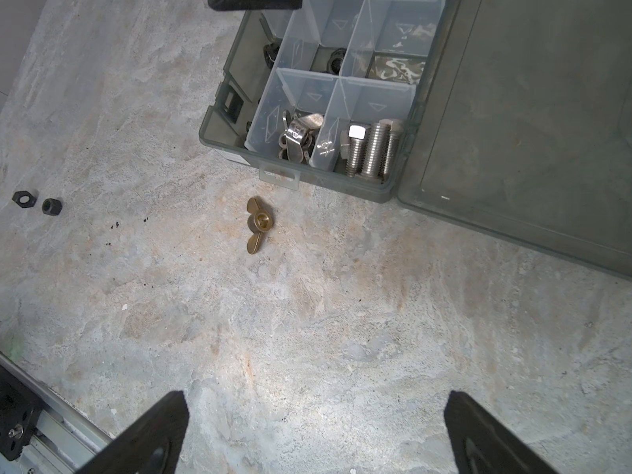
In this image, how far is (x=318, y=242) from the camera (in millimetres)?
272

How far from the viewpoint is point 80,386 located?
32.3cm

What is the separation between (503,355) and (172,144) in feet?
1.38

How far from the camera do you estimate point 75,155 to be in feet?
1.33

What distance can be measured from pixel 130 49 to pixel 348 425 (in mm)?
553

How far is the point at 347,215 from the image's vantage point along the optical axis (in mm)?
269

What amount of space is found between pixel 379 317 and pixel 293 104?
22.2 cm

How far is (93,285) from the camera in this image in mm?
348

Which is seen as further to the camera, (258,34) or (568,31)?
(258,34)

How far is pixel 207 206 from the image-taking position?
1.049 ft

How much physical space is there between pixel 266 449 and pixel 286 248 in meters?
0.18

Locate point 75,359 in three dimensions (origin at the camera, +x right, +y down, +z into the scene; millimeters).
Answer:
(-311, 148, 334)

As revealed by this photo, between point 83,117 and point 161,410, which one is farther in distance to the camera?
point 83,117

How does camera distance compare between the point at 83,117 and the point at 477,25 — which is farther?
the point at 83,117

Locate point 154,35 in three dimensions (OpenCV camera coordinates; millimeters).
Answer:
(-236, -274, 405)

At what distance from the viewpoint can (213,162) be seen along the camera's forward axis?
33.0cm

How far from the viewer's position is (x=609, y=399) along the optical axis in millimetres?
187
